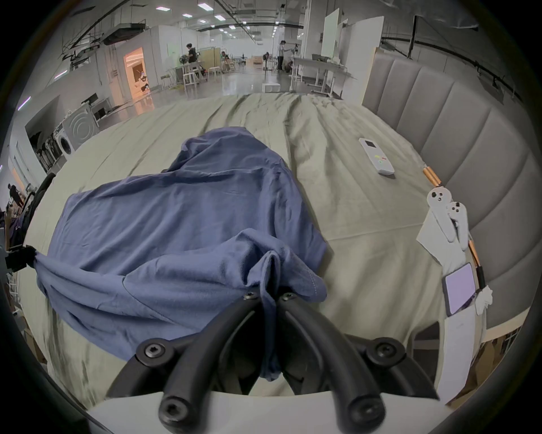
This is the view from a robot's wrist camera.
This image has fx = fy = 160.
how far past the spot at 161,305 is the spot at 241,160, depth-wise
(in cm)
~14.6cm
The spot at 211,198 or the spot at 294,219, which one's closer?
the spot at 294,219
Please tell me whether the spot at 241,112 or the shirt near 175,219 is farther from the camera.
the spot at 241,112
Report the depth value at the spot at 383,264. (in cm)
~17.8cm
